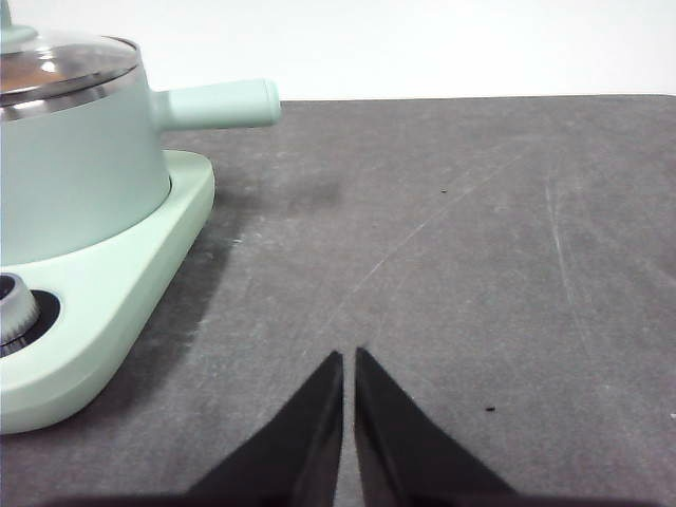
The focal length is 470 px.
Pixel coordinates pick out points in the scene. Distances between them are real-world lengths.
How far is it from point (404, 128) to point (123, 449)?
0.473 metres

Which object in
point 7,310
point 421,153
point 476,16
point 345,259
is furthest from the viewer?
point 476,16

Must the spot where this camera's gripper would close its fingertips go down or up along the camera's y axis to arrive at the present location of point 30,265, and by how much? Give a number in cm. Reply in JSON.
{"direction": "up", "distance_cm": 2.2}

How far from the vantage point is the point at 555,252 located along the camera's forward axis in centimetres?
36.4

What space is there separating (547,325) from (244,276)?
20.8 centimetres

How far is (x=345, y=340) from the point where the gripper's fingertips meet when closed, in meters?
0.170

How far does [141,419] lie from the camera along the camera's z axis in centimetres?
24.8

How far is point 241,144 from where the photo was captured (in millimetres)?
560

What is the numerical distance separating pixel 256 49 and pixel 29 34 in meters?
0.422

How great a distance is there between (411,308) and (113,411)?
0.600 ft

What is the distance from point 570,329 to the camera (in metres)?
0.296

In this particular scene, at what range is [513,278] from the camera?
1.111 ft

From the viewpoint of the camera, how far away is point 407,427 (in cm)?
8.3

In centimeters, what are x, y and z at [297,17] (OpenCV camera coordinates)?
(-6.5, -31.2, 63.6)

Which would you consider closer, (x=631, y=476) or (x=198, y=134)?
(x=631, y=476)

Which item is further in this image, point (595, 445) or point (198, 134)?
point (198, 134)

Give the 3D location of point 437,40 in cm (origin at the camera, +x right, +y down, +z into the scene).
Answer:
(12.3, -28.6, 64.7)

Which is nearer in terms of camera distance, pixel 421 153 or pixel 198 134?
pixel 421 153

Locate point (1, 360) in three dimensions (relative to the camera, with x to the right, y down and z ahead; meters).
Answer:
(-0.151, 0.048, 0.209)

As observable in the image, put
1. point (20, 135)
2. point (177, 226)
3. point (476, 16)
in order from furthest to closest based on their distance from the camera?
point (476, 16), point (177, 226), point (20, 135)

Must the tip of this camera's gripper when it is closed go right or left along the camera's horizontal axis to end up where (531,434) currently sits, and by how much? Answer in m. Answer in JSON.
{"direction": "right", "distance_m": 0.090}

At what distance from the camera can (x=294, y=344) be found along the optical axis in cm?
29.0

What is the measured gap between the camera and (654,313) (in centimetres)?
30.6

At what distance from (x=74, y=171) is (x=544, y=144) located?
1.542 feet

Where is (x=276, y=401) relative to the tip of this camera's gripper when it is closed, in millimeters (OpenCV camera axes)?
(-39, 51, 132)

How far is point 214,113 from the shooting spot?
0.320 meters

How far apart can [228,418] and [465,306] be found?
163 mm
